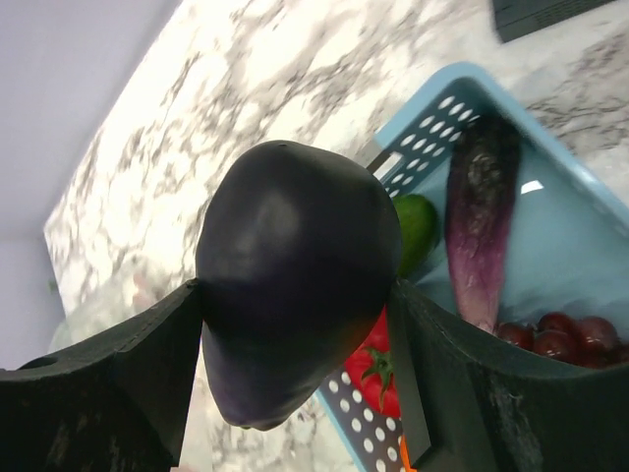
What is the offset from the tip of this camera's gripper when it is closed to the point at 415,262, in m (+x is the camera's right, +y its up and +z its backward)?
(0.073, 0.003, -0.116)

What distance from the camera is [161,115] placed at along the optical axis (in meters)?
0.506

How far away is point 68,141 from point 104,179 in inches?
3.60

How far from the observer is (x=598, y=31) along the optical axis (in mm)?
228

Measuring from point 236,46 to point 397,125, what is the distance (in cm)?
27.4

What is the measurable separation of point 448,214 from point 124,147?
506 mm

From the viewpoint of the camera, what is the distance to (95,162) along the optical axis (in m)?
0.628

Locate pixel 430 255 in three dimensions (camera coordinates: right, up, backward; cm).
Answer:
(8.7, -1.2, -29.4)

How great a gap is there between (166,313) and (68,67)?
0.548 m

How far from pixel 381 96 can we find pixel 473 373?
0.937 feet

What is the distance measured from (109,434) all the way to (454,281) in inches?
8.81

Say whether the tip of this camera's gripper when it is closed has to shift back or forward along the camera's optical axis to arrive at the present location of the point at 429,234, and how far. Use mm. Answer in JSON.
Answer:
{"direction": "forward", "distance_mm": 108}

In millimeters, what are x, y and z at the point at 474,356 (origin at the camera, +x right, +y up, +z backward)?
(30, -23, -74)

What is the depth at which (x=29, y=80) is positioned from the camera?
0.496 metres

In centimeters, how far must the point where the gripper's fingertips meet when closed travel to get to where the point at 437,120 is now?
14.5

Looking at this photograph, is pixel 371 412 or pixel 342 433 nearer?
pixel 342 433

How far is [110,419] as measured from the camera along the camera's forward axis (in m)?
0.069

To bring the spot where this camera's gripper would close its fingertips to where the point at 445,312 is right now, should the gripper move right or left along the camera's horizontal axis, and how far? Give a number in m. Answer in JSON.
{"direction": "right", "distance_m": 0.041}

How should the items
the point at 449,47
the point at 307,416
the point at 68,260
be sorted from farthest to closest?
1. the point at 68,260
2. the point at 307,416
3. the point at 449,47

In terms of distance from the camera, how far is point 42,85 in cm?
50.9

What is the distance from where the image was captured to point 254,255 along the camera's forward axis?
11.9cm

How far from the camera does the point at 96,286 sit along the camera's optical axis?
65.6cm

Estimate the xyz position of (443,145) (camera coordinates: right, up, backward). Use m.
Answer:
(0.086, 0.064, -0.262)

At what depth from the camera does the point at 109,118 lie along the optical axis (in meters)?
0.592

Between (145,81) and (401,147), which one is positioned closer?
(401,147)

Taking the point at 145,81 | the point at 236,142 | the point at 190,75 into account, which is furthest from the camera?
the point at 145,81

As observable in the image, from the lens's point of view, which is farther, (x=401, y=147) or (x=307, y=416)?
(x=307, y=416)
